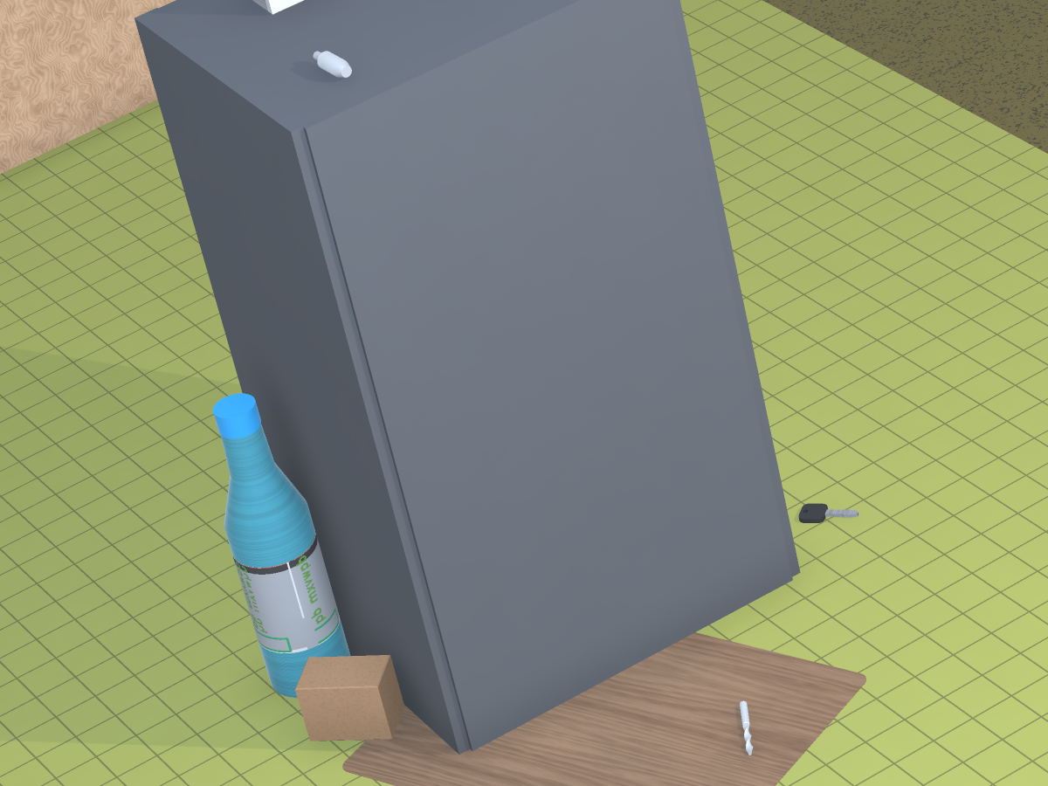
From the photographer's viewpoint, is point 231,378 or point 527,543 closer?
point 527,543

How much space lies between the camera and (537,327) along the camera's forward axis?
2842 mm

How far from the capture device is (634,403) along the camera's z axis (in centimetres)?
290.9

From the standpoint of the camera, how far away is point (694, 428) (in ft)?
9.660

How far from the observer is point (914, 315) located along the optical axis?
329.9cm

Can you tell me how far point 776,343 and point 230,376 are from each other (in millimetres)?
445

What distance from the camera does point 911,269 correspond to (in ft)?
11.007

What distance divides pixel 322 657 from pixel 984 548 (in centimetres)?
47.1

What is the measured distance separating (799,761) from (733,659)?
5.16 inches

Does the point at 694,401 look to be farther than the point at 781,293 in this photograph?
No

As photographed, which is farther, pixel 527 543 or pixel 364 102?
pixel 527 543

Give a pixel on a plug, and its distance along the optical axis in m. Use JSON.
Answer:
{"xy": [333, 64], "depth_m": 2.731}

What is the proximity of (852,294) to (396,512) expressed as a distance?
62.0 centimetres

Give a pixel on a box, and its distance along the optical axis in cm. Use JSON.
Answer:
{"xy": [349, 698], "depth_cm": 297.1}

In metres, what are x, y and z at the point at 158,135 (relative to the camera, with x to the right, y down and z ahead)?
(-0.322, -0.226, 3.792)

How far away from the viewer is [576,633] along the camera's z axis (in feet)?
9.718

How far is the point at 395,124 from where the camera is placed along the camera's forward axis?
8.930 feet

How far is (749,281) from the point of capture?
3.389 metres

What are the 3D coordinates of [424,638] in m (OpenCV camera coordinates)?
(-0.068, 0.166, 2.909)
